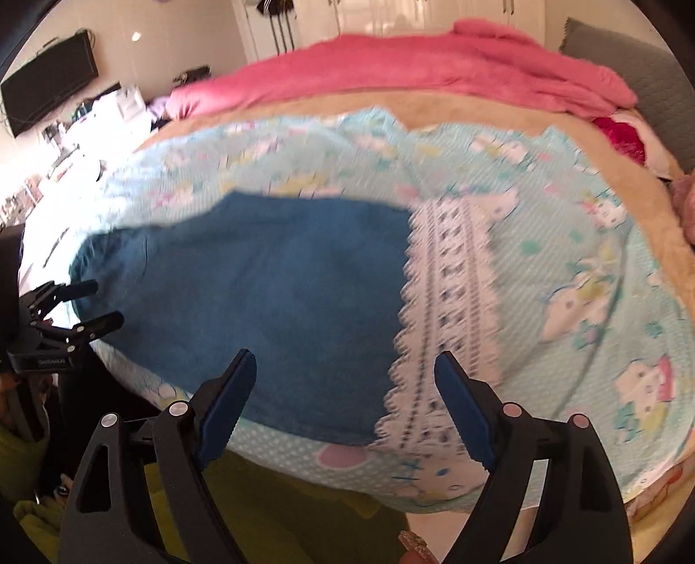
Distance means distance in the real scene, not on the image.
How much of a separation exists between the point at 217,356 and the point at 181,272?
4.45 inches

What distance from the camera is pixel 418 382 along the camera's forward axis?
5.90 inches

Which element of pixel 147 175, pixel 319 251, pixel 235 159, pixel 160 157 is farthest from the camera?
pixel 160 157

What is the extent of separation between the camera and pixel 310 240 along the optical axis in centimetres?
23.6

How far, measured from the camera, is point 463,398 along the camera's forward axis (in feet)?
0.262

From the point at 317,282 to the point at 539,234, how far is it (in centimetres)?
22.1

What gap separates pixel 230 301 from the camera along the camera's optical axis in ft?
0.682

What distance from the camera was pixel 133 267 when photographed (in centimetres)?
25.8

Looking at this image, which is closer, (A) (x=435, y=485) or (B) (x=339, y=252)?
(A) (x=435, y=485)

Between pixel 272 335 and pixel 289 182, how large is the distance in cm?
21.9

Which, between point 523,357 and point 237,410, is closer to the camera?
point 237,410

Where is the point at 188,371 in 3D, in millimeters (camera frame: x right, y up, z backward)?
(-125, -71, -176)

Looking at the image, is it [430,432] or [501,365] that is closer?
[430,432]

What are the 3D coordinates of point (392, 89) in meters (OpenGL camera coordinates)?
(0.127, 0.540, -0.606)

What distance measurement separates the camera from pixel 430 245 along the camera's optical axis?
0.670 feet

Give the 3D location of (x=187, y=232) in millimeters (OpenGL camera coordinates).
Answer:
(-186, 58, -270)

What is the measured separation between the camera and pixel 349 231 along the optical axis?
0.234m

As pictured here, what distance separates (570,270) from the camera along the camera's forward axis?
18.6 centimetres

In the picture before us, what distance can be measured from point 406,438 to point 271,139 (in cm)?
49.8

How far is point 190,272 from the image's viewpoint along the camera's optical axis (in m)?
0.236

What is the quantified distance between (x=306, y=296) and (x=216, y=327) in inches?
3.05

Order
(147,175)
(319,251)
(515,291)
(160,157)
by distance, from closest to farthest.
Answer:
(515,291) < (319,251) < (147,175) < (160,157)
